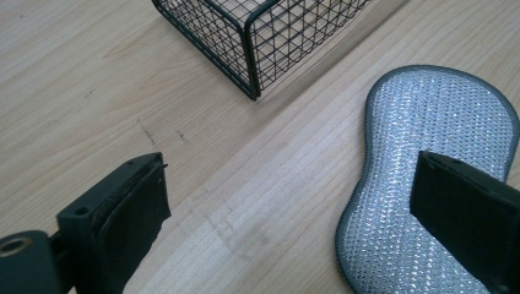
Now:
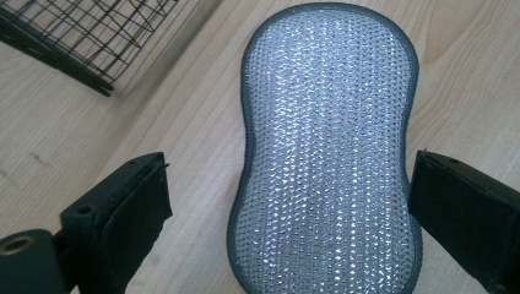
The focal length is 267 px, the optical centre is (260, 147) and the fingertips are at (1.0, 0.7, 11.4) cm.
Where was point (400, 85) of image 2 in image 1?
[505, 139]
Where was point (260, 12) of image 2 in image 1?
[382, 65]
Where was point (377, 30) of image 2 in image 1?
[486, 94]
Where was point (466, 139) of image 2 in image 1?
out of view
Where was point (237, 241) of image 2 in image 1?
[346, 238]
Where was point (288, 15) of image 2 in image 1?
[411, 70]
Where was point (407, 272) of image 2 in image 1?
out of view
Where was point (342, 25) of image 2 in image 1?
[457, 85]
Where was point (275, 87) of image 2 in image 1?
[395, 121]
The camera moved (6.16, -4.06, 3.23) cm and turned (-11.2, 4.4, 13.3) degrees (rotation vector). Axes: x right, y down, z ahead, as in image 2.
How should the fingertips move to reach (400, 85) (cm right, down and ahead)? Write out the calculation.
Match in image 1: (505, 139)
Lens distortion: small
Corrected for the turn = (505, 139) rotated by (11.2, -4.4, -13.3) degrees = (466, 35)
Parallax in x = 466 - 400 = 66 px
Pixels from centre = 466 - 260 = 206 px
Depth = (focal length * move right - pixels from centre * move ahead) / parallax = (267 * 6.16 - 206 * 3.23) / 66 = (1644.72 - 665.38) / 66 = 979.34 / 66 = 14.8 cm
Right of the camera = (x - centre x) * depth / focal length = (400 - 260) * 14.8 / 267 = 7.8 cm
Down from the camera = (y - centre y) * depth / focal length = (85 - 147) * 14.8 / 267 = -3.4 cm
From the fingertips = (right, down, depth) - fingertips = (7.8, -3.4, 14.8) - (1.0, 0.7, 11.4) = (6.8, -4.1, 3.4) cm
Between the fingers? no
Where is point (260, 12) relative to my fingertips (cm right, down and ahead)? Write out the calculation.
Match in image 1: (382, 65)
Lens distortion: small
Corrected for the turn = (382, 65) rotated by (11.2, -4.4, -13.3) degrees = (339, -19)
Parallax in x = 339 - 260 = 79 px
Pixels from centre = 339 - 260 = 79 px
Depth = (focal length * move right - pixels from centre * move ahead) / parallax = (267 * 6.16 - 79 * 3.23) / 79 = (1644.72 - 255.17) / 79 = 1389.55 / 79 = 17.6 cm
Right of the camera = (x - centre x) * depth / focal length = (260 - 260) * 17.6 / 267 = 0.0 cm
Down from the camera = (y - centre y) * depth / focal length = (12 - 147) * 17.6 / 267 = -8.9 cm
From the fingertips = (right, down, depth) - fingertips = (0.0, -8.9, 17.6) - (1.0, 0.7, 11.4) = (-1.0, -9.6, 6.2) cm
Between the fingers? no
